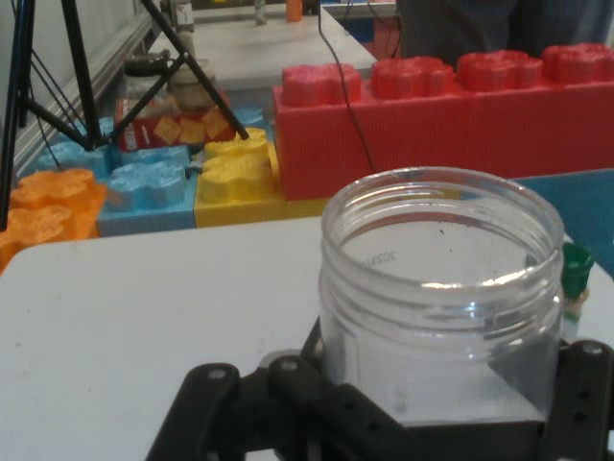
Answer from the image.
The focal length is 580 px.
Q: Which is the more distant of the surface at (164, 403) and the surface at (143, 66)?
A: the surface at (143, 66)
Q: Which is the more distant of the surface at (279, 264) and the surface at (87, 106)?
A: the surface at (87, 106)
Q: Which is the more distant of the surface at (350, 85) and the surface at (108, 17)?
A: the surface at (108, 17)
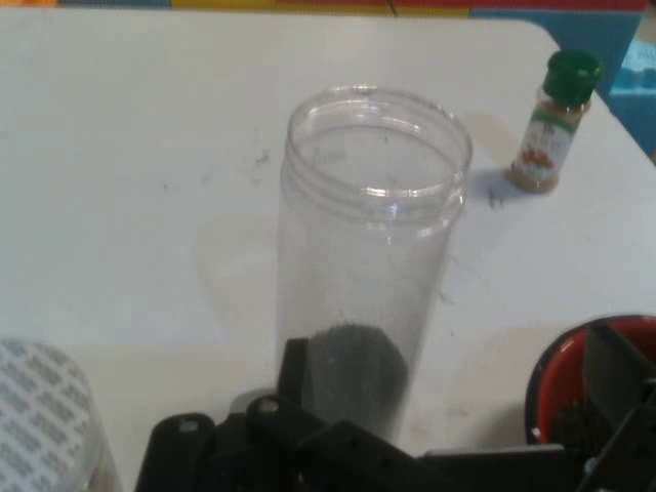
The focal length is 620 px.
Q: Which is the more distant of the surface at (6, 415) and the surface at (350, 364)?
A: the surface at (350, 364)
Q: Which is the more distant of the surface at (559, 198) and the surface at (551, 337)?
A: the surface at (559, 198)
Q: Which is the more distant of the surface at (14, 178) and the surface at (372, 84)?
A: the surface at (372, 84)
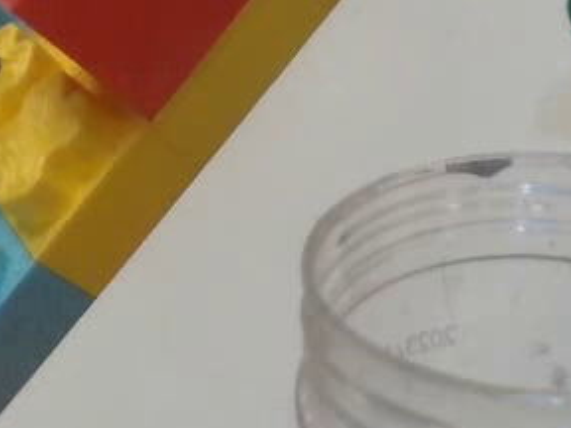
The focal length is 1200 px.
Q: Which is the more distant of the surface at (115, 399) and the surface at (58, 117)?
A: the surface at (58, 117)
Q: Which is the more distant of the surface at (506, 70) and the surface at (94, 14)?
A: the surface at (94, 14)
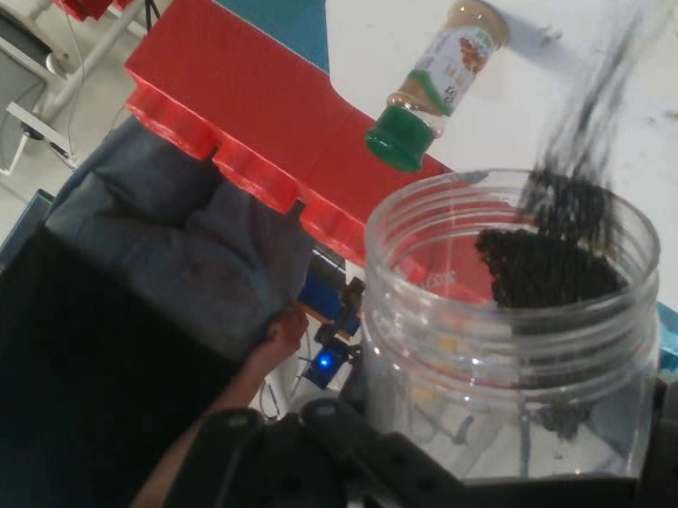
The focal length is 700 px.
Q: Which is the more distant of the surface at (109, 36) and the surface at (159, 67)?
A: the surface at (109, 36)
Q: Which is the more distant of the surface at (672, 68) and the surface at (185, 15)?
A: the surface at (185, 15)
